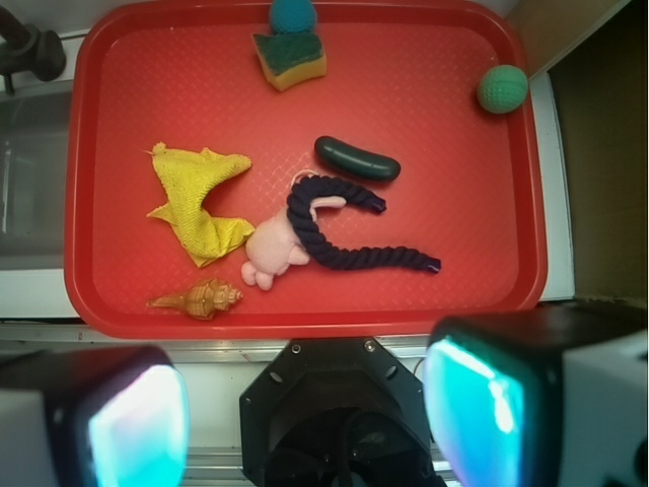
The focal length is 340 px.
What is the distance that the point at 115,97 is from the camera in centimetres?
29.6

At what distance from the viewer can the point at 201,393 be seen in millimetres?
283

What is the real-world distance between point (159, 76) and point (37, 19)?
14.4 cm

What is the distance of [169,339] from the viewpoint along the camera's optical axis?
28.3cm

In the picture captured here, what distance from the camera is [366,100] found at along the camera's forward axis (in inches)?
11.85

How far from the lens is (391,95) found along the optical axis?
30.2 cm

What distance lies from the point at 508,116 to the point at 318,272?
0.754ft

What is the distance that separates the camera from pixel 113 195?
0.955ft

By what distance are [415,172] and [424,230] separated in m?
0.052

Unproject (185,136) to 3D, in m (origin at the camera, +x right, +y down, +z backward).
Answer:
(-0.110, -0.100, -0.295)

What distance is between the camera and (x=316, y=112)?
299 millimetres

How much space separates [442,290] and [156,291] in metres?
0.250

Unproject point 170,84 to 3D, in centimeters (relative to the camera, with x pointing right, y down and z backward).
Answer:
(-12.6, -15.0, -29.8)

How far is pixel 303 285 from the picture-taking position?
0.949ft

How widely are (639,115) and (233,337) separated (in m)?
0.371

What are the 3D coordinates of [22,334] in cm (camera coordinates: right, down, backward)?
(-26.2, 7.9, -28.5)

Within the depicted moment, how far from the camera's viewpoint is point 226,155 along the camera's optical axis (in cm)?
29.5

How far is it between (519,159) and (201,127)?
0.289 metres
